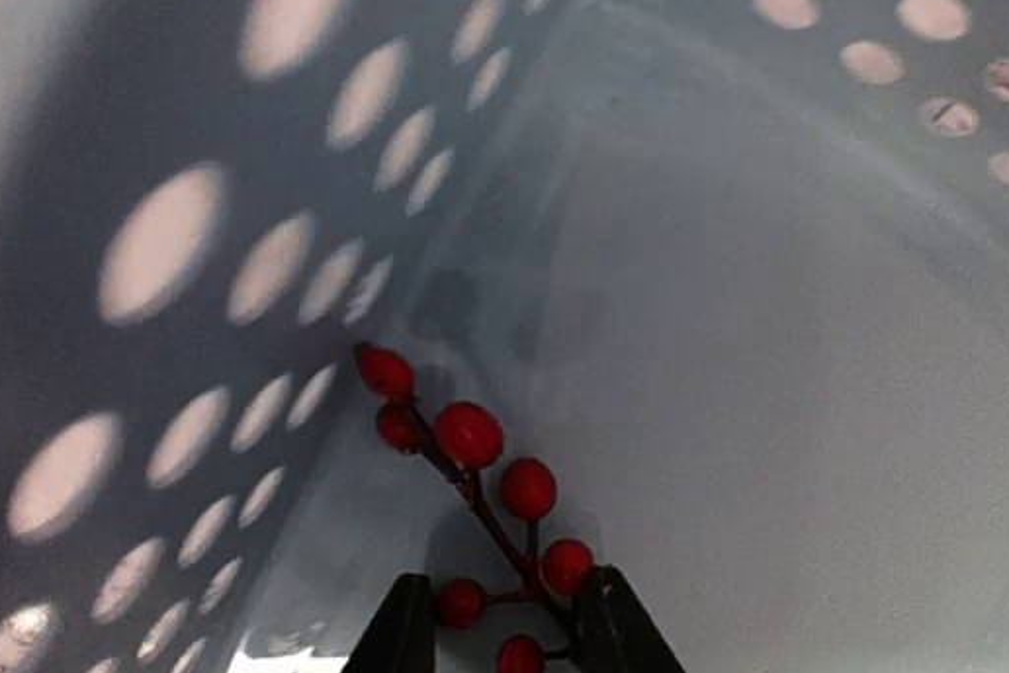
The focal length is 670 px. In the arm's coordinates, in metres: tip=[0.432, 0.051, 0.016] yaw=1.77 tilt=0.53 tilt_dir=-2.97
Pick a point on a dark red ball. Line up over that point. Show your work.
Dark red ball: pixel (528, 486)
Going straight down, the gripper lands at: (509, 602)
Offset right in the picture ~ 0.003 m
Offset up in the picture ~ 0.020 m
Picture right, in the arm's axes = (cos(yaw), sin(yaw)) = (cos(1.77), sin(1.77)) = (-0.198, 0.980)
Picture up, in the arm's axes = (-sin(yaw), cos(yaw)) = (-0.980, -0.198)
Move = offset right * picture right + offset up * picture up = 0.003 * (-0.198, 0.980) + 0.020 * (-0.980, -0.198) = (-0.020, -0.001) m
New position = tip + move = (0.432, 0.051) + (-0.020, -0.001) = (0.412, 0.050) m
Distance to move = sqrt((-0.020)**2 + (-0.001)**2) = 0.02002 m
Already lined up (within 0.02 m)? 0.02002 >= 0.02, so no
